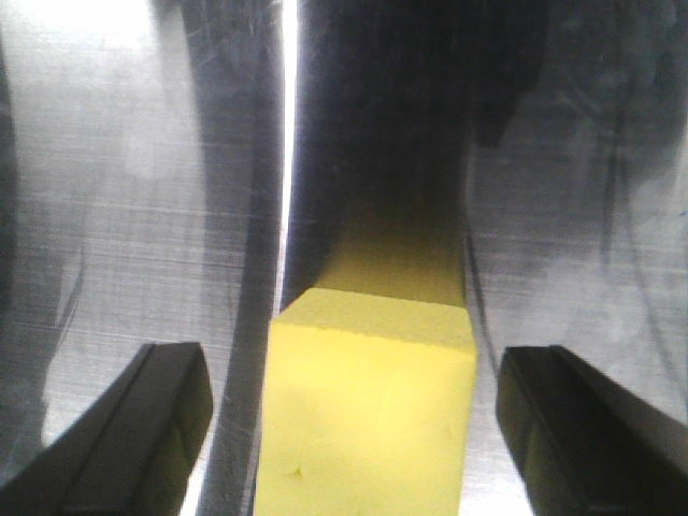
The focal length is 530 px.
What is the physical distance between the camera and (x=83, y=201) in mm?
225

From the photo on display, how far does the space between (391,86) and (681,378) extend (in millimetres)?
149

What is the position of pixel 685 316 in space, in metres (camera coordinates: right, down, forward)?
(0.121, 0.027, 0.190)

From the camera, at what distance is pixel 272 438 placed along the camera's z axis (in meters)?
0.153

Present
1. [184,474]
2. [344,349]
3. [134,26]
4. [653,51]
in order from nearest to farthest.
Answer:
[184,474] < [344,349] < [653,51] < [134,26]

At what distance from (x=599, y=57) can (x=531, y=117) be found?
29 millimetres

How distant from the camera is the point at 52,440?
0.755 ft

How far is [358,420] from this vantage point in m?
0.143

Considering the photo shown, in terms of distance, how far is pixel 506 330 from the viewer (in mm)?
201

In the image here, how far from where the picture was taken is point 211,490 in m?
0.231

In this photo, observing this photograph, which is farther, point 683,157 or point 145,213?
point 145,213

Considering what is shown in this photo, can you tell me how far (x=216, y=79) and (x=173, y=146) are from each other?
33 millimetres

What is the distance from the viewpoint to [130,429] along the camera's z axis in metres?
0.084

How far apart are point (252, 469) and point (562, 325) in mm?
139

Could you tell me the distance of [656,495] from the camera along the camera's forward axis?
0.219 feet

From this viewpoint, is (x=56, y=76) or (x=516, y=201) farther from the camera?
(x=56, y=76)

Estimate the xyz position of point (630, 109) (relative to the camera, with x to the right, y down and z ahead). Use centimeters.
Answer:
(9.9, -4.6, 18.5)

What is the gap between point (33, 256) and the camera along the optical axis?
232 mm

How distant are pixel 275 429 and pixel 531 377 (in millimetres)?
82

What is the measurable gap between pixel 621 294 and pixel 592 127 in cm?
6.1

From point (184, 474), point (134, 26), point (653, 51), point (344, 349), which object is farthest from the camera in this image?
point (134, 26)

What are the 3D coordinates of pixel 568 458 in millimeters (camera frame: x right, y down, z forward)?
(33, 32, 78)

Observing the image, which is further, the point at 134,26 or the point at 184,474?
the point at 134,26
